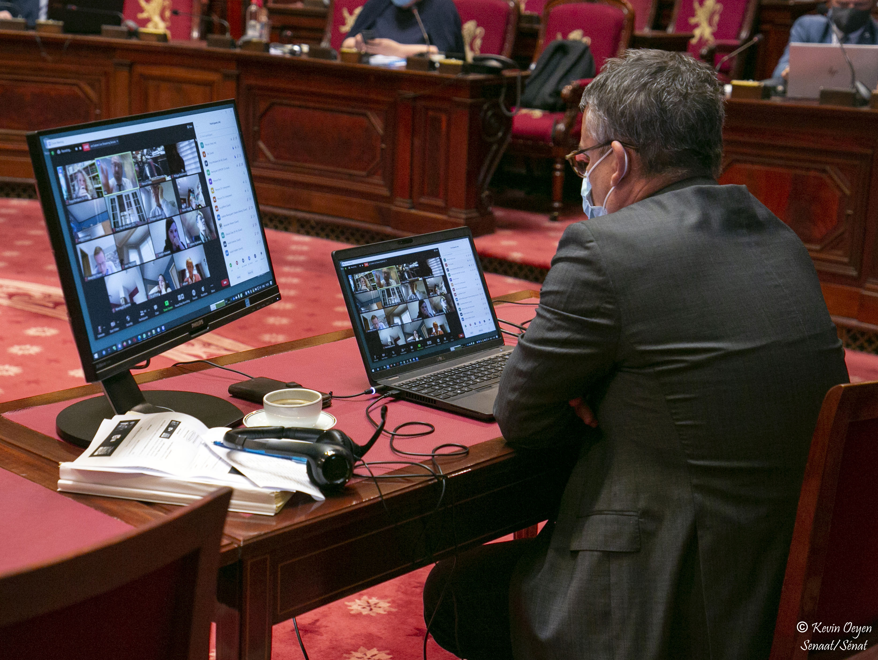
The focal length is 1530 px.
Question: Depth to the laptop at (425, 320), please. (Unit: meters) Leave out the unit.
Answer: 2.48

